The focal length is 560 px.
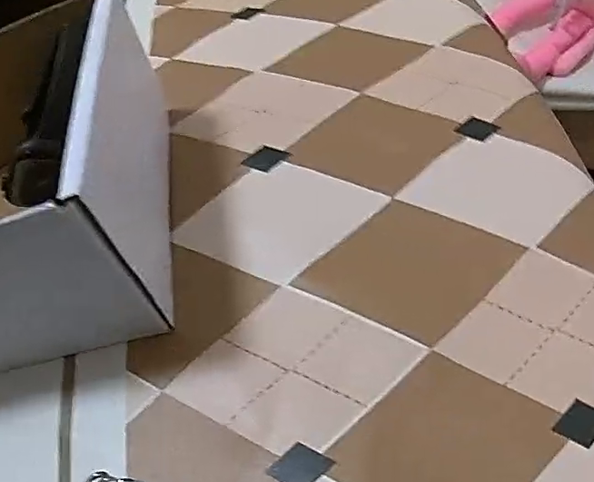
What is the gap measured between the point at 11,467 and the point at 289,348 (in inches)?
4.05

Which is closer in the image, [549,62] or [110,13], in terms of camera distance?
[110,13]

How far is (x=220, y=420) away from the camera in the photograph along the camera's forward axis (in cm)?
16.0

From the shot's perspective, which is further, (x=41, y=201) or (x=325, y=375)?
(x=41, y=201)

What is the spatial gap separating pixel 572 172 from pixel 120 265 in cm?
16.4

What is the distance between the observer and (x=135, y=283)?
0.513 ft

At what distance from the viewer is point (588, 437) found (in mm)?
139

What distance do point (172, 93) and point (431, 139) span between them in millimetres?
122

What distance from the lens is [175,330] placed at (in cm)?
18.1

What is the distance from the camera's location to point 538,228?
0.602 feet

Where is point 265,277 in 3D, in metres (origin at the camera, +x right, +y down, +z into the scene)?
(-0.010, 0.012, 0.188)

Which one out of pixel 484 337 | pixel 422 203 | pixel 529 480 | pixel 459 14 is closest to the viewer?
pixel 529 480

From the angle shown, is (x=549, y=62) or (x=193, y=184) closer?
(x=193, y=184)

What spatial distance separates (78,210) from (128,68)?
85 mm

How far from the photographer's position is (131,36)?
0.203 meters

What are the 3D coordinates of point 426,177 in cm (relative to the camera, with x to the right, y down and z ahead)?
(4.7, -2.5, 20.3)

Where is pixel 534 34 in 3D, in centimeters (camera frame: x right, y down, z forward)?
(30.4, -29.0, 65.8)

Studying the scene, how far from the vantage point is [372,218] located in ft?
0.641

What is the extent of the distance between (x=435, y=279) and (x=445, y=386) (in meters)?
0.037

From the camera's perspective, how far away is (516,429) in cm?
14.4

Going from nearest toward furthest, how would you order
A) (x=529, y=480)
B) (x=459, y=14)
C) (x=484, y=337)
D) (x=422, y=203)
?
(x=529, y=480) → (x=484, y=337) → (x=422, y=203) → (x=459, y=14)

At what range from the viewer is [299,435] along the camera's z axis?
0.153 m

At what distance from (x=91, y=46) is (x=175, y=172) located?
0.239 ft
